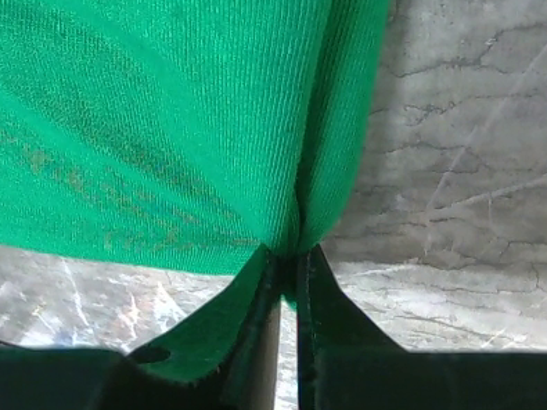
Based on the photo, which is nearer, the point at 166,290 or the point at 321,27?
the point at 321,27

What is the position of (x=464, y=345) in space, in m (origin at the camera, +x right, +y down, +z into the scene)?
(0.058, 0.042, 0.162)

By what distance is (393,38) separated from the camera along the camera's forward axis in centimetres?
9.0

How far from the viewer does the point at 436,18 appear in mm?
84

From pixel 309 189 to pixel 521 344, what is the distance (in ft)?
0.270

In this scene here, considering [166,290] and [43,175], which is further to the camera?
[166,290]

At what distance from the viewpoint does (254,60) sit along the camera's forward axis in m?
0.094

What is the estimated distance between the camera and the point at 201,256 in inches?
6.31

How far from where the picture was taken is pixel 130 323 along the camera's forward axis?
0.858 ft

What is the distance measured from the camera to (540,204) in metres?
0.107

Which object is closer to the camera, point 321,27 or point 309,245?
point 321,27

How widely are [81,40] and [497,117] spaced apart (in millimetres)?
82

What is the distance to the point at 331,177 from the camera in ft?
0.373

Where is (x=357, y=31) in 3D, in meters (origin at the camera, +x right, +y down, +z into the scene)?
(0.014, -0.028, 0.087)

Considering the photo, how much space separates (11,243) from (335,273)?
101 mm

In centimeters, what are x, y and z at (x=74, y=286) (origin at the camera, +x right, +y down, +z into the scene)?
(-8.8, 3.6, 24.9)

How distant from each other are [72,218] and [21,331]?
23.3cm

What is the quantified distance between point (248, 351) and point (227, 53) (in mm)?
51

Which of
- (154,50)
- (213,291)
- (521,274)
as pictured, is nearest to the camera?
(154,50)

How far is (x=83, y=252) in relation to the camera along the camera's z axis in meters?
0.171

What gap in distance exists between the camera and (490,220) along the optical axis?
11.6 centimetres

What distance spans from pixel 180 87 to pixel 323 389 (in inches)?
3.36

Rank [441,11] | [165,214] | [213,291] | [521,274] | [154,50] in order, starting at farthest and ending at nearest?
1. [213,291]
2. [165,214]
3. [521,274]
4. [154,50]
5. [441,11]
